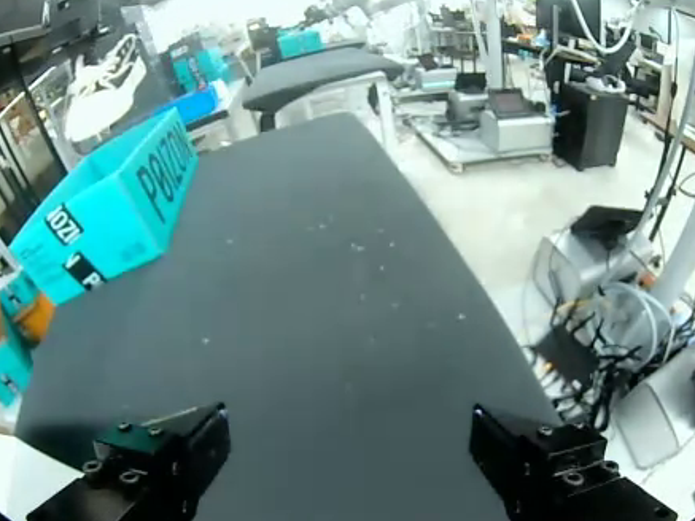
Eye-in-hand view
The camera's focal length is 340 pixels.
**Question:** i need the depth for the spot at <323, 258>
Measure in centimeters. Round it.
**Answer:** 39 cm.

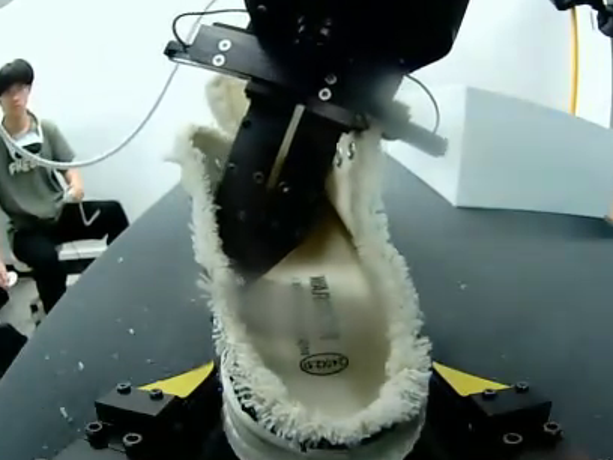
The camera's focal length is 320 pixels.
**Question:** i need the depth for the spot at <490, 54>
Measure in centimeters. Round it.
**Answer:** 129 cm.

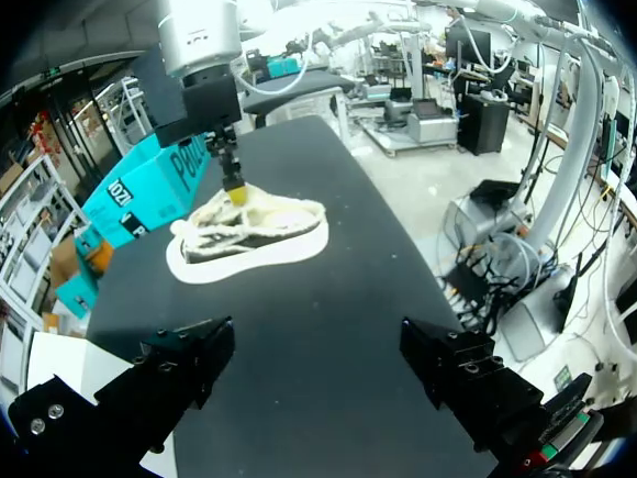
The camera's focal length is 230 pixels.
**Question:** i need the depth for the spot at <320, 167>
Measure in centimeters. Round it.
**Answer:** 49 cm.

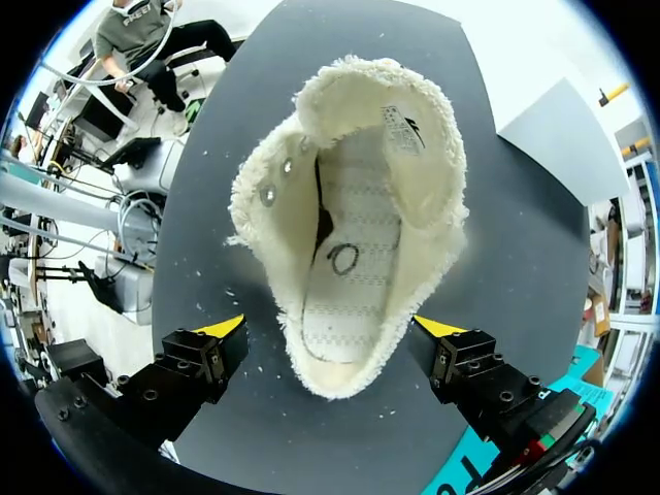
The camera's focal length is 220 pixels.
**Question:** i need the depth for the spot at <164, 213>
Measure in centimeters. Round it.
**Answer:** 18 cm.

